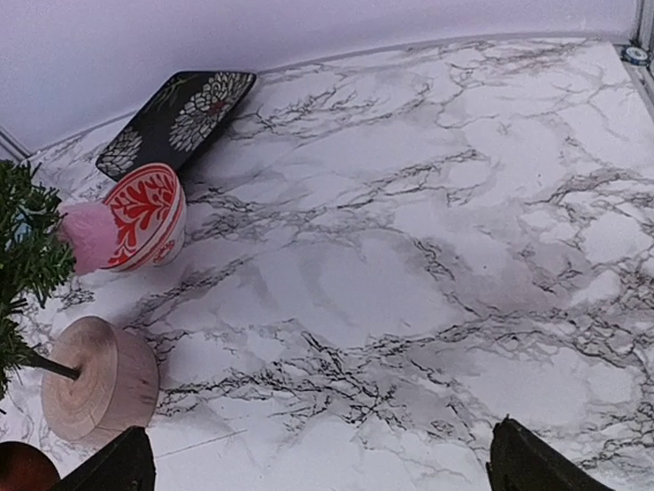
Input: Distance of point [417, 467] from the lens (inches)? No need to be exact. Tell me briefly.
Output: Point [417, 467] lies at roughly 8 inches from the camera.
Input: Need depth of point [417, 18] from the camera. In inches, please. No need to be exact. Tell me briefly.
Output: From the viewpoint of this photo, point [417, 18] is 16 inches away.
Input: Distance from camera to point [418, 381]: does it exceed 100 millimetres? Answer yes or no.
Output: Yes.
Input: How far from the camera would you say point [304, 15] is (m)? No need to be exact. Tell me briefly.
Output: The depth of point [304, 15] is 0.43 metres.
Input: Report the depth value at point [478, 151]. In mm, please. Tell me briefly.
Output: The estimated depth of point [478, 151] from the camera is 308 millimetres.
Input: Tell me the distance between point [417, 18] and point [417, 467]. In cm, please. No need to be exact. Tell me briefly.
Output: A string stretched from point [417, 18] to point [417, 467] would measure 46 centimetres.
